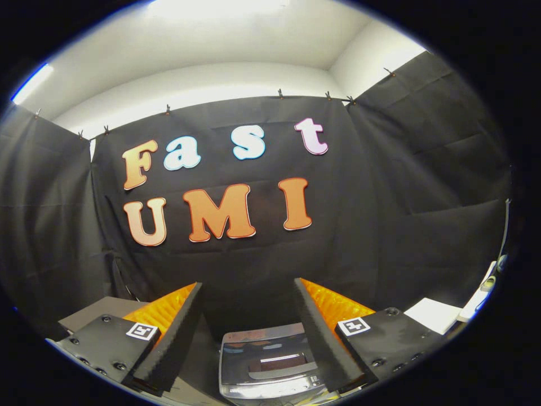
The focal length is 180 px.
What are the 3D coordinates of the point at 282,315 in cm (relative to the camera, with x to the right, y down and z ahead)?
(10.1, 81.6, 94.3)

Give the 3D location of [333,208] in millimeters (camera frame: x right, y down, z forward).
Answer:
(395, 40, 1082)

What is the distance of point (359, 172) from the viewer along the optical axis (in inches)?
44.05

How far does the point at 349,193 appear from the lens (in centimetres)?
110.0

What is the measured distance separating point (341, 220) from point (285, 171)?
48.8 cm

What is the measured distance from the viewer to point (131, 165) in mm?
911

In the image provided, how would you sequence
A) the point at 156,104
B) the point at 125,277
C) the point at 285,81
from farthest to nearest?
the point at 285,81 > the point at 156,104 > the point at 125,277

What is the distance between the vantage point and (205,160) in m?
1.01

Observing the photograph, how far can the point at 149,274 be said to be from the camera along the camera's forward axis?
877 mm

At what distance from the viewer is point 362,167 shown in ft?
3.69

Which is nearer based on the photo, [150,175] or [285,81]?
[150,175]

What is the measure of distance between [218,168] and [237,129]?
1.092 feet

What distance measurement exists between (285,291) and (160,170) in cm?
113.7

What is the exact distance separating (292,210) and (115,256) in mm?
1204

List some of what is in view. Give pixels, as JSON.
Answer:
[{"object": "washing machine", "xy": [269, 363]}]

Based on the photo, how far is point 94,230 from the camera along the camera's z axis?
72.8cm

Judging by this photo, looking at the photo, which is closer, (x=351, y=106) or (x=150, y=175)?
(x=150, y=175)

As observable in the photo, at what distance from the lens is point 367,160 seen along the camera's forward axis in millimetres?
1140
